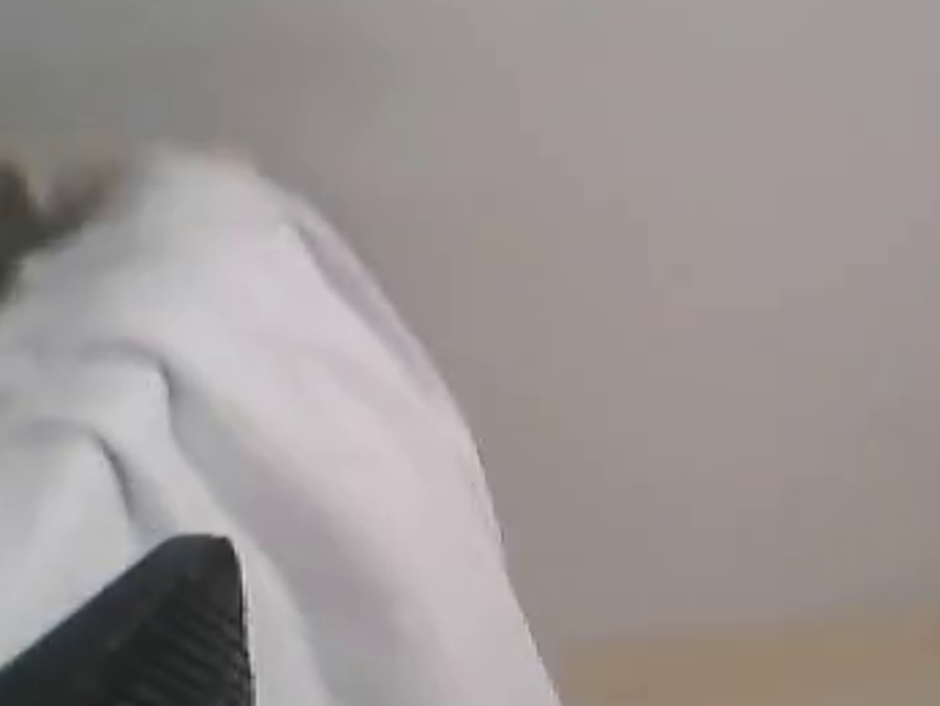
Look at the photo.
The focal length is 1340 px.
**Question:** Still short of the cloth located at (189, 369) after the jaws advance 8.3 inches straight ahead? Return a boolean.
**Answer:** false

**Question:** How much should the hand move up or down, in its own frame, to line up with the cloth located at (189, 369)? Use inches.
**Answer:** 1.9 inches down

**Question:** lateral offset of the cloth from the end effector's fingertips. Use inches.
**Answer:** 3.3 inches left

